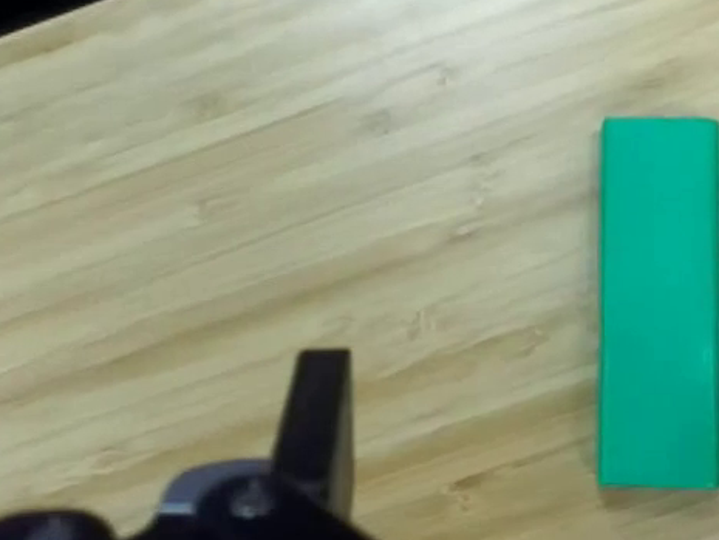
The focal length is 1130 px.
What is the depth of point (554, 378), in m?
0.294
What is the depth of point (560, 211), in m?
0.299
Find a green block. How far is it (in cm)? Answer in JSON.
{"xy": [659, 150], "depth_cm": 28.2}
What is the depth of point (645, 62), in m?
0.302
